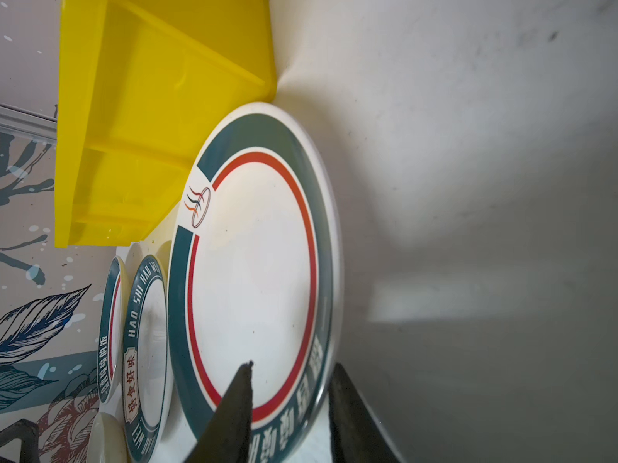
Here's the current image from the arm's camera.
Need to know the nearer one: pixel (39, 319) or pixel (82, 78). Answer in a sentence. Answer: Comparing how far pixel (39, 319) and pixel (82, 78) are from the camera, the nearer is pixel (82, 78).
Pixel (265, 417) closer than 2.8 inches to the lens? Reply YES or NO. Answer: NO
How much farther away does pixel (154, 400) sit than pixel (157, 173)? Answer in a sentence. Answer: Taking pixel (157, 173) as the reference, pixel (154, 400) is farther away by 1.8 inches.
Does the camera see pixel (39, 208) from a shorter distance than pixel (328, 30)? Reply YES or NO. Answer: NO
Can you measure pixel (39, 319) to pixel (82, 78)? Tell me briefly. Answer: Straight-line distance, pixel (39, 319) to pixel (82, 78): 26.2 inches.
